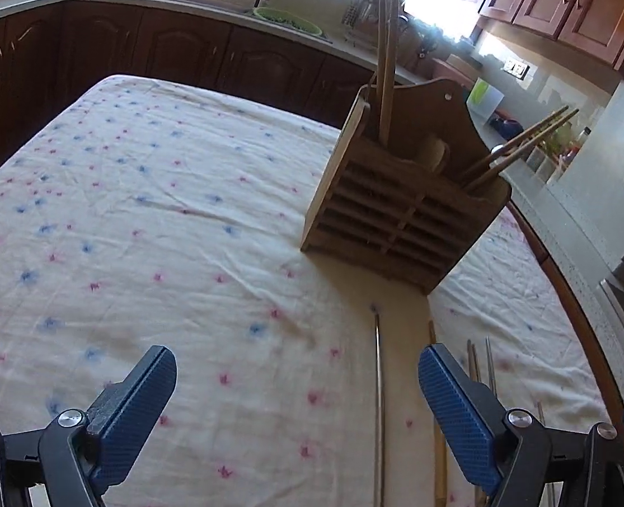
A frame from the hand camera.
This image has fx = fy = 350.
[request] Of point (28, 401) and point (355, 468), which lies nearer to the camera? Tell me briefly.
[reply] I'd say point (28, 401).
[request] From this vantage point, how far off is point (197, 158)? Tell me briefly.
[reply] Around 348 mm.
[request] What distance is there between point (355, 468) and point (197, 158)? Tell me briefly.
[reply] Somewhere around 325 mm.
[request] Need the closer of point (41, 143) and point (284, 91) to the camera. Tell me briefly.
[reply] Point (41, 143) is closer.
